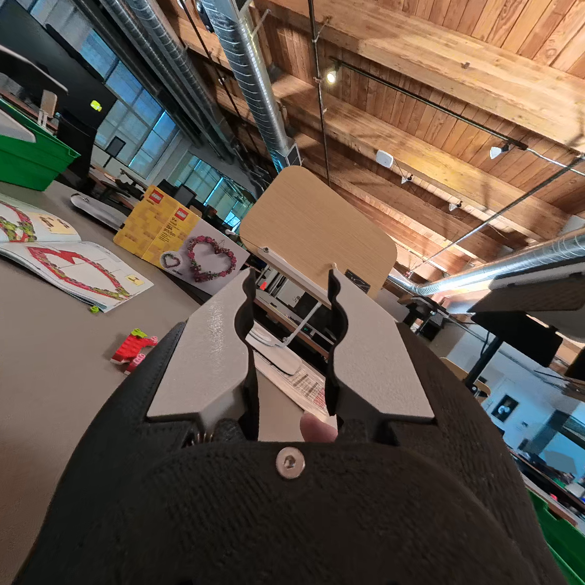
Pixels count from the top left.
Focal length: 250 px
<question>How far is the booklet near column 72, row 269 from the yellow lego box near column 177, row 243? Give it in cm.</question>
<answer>About 25 centimeters.</answer>
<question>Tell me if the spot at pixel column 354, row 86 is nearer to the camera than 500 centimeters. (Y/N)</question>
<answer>Y</answer>
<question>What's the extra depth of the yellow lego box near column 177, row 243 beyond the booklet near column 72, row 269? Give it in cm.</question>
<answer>23 centimeters more distance.</answer>
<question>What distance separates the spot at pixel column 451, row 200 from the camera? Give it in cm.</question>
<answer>387 centimeters, roughly.</answer>
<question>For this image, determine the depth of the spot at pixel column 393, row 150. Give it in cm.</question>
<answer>The camera is 332 centimeters from the spot at pixel column 393, row 150.</answer>
